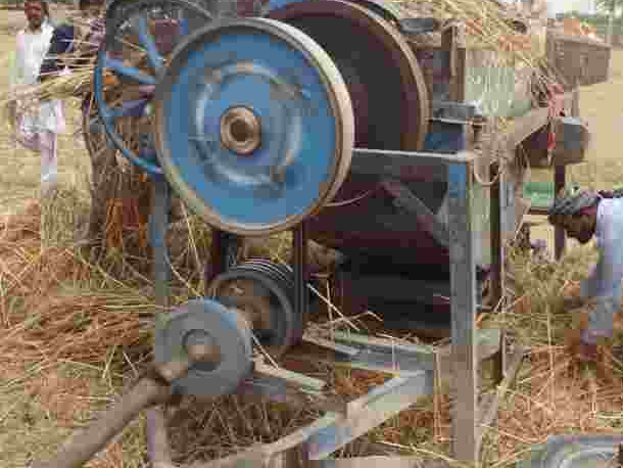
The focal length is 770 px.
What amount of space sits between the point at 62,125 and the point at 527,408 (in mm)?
4784

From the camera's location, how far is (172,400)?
307 cm

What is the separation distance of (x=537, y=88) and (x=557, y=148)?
0.41m

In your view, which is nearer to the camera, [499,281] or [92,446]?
[92,446]

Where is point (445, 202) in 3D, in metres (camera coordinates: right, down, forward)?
(0.58, -0.13, 3.26)

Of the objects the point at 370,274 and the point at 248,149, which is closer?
the point at 248,149

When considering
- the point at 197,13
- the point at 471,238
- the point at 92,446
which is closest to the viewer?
the point at 92,446

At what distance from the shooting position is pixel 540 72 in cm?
459

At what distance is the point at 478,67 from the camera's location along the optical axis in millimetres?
3496

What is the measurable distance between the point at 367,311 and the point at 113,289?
165cm

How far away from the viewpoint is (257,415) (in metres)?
3.82

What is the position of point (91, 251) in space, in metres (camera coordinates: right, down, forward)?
(-1.39, 0.11, 4.98)

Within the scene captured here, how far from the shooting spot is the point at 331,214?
3785 millimetres

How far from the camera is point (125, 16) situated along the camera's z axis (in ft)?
12.4

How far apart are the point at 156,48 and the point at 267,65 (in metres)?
1.22

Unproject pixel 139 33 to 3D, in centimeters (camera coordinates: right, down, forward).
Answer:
(-84, -98, 373)

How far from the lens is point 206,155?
2998 mm

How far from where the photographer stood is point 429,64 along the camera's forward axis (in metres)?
3.30

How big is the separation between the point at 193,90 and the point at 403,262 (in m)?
1.69

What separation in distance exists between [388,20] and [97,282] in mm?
2600

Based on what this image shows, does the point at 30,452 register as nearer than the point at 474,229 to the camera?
No

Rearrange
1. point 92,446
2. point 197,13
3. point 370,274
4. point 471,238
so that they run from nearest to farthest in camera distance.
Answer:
point 92,446, point 471,238, point 197,13, point 370,274

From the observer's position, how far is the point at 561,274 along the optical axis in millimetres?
5334
